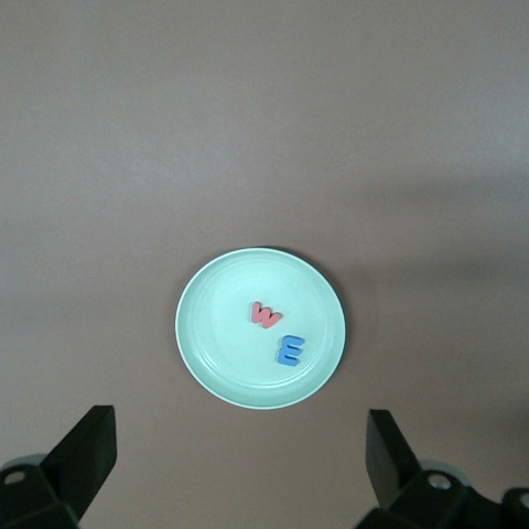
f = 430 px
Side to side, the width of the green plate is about 0.20 meters.
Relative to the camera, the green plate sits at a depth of 0.53 meters.
